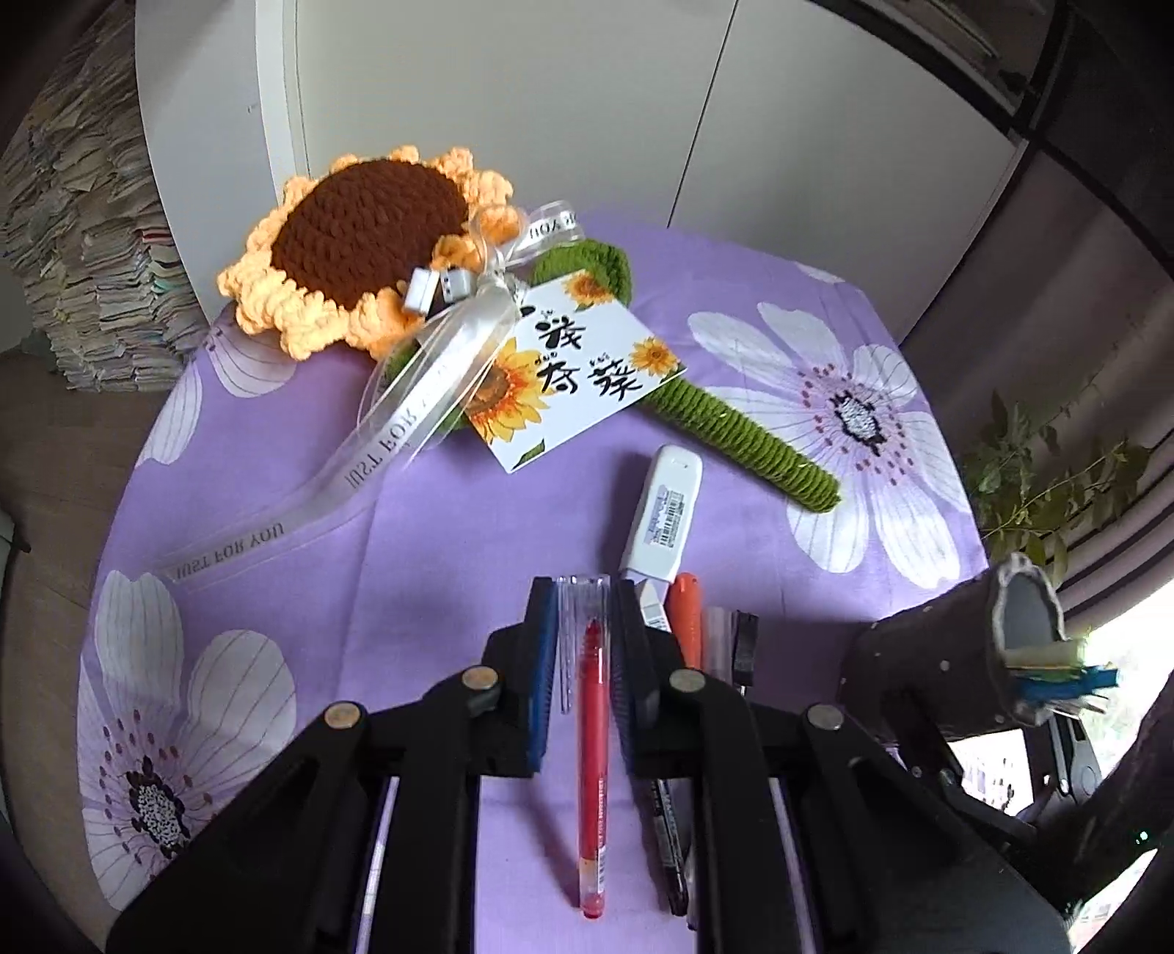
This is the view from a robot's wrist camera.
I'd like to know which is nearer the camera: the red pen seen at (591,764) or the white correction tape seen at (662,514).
The red pen.
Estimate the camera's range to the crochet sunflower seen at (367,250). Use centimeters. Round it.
20 centimeters.
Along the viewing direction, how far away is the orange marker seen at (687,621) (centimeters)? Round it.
18 centimeters.
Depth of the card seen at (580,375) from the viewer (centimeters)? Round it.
21 centimeters.
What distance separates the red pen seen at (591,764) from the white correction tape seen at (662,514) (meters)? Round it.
0.11 meters.
